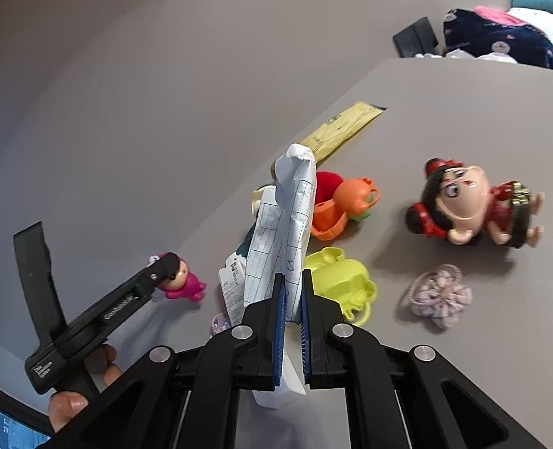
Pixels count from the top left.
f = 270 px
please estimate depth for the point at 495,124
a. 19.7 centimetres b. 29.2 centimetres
a
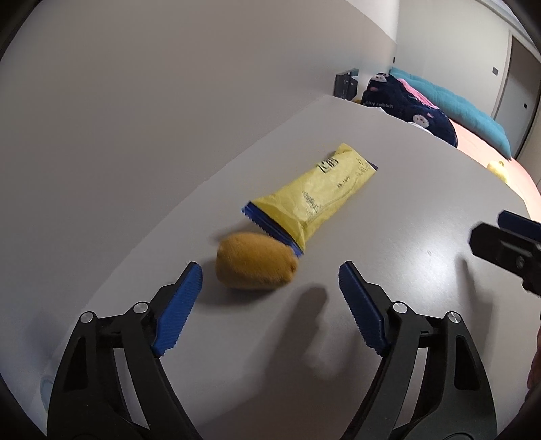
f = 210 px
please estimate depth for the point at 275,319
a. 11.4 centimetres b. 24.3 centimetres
a
